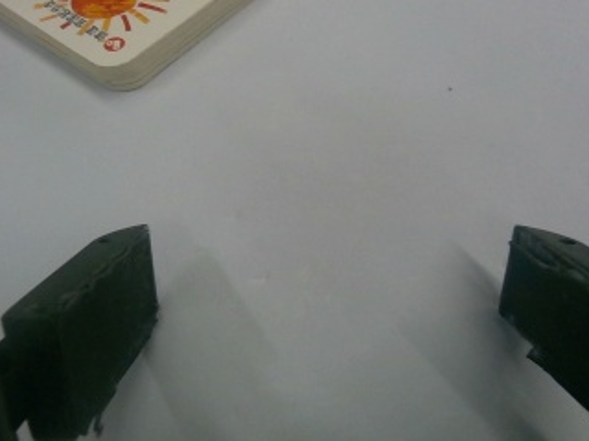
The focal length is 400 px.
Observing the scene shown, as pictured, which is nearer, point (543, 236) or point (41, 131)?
point (543, 236)

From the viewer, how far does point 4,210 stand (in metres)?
0.112

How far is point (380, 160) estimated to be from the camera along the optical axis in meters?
0.121

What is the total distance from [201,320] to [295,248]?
0.099 ft

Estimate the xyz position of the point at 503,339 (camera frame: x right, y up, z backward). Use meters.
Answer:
(0.051, -0.029, -0.097)

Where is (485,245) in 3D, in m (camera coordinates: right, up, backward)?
(0.051, -0.007, -0.108)

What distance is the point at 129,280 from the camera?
0.245 ft

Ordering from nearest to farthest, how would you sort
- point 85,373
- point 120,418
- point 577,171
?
point 85,373 → point 120,418 → point 577,171

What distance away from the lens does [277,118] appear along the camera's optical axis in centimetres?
12.8

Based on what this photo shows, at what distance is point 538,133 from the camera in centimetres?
12.6

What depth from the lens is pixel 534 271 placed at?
76 millimetres

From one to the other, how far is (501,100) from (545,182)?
0.033 m

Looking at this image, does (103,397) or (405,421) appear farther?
(405,421)

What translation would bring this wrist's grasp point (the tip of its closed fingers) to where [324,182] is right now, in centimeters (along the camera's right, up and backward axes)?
(0.1, 1.7, -0.5)

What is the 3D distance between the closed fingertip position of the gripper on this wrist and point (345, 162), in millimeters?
26

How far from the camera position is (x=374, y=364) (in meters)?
0.094

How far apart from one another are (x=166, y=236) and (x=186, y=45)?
0.243 ft

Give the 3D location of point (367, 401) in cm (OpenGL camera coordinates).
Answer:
(1.6, -4.1, -9.0)

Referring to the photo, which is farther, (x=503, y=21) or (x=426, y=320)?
(x=503, y=21)

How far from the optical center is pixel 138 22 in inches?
5.29

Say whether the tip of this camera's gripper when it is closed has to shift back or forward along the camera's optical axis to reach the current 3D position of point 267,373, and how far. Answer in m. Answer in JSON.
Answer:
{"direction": "back", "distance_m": 0.020}

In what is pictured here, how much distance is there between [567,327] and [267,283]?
0.210 ft

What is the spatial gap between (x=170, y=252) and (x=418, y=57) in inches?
4.26

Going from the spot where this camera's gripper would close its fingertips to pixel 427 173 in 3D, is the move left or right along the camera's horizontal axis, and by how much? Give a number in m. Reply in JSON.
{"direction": "right", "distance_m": 0.032}

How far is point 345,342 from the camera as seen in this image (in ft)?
0.316

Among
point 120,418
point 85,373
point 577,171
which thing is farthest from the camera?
point 577,171

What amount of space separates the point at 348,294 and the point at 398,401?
0.027 m
